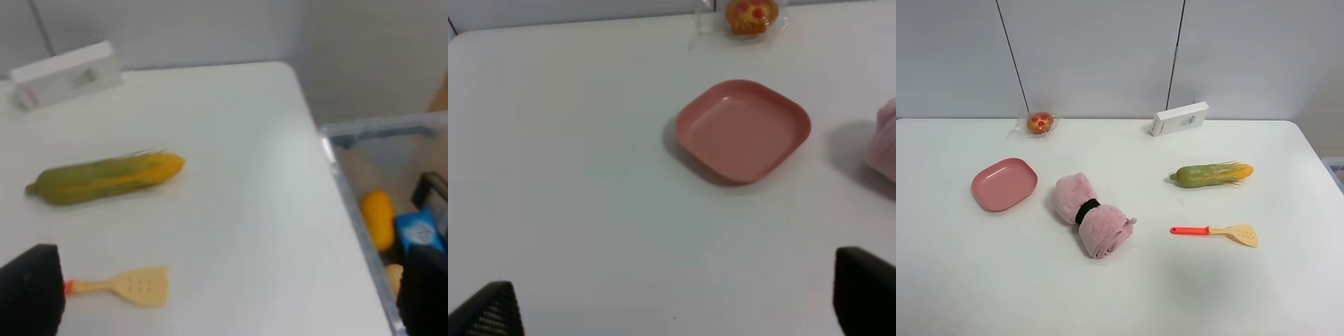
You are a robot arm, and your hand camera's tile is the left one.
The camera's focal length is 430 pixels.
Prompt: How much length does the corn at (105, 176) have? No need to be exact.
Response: 208 mm

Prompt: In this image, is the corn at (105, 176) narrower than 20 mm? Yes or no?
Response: no

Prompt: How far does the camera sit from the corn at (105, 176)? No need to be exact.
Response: 547 mm

